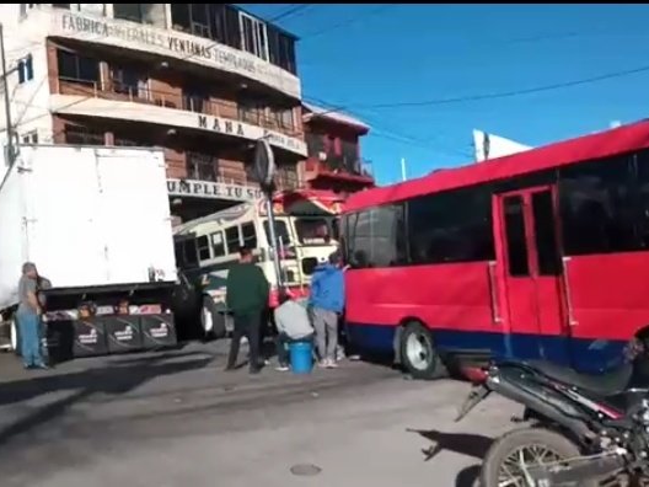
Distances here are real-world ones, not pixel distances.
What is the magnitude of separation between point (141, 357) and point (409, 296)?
21.9 feet

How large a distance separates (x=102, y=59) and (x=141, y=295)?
2431cm

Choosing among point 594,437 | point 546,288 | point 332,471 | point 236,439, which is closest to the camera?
point 594,437

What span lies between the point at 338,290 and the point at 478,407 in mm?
4408

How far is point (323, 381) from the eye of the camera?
11.4 meters

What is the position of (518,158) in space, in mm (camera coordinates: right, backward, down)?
(2269, -9734, -1002)

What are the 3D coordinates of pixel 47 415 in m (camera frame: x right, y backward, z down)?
(-3.14, -9.33, 1.94)

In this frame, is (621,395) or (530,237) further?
(530,237)

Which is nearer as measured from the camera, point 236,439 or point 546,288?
point 236,439

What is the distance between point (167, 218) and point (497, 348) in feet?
28.2

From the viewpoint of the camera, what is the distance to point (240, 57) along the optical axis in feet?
142

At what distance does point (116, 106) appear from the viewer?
37346 mm

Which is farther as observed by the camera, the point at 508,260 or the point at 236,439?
the point at 508,260

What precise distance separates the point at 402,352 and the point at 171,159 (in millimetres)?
30657

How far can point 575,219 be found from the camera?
875cm

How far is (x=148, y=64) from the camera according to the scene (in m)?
39.9

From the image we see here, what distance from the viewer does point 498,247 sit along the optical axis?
32.5ft

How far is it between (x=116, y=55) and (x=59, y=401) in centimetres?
3073

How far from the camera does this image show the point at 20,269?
15.8 m

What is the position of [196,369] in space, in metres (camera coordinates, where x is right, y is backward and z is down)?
(-2.08, -13.40, 2.04)

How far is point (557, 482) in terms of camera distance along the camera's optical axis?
4968mm

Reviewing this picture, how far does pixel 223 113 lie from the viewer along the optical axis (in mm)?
43620

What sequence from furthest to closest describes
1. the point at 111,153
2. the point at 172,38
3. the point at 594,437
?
the point at 172,38, the point at 111,153, the point at 594,437
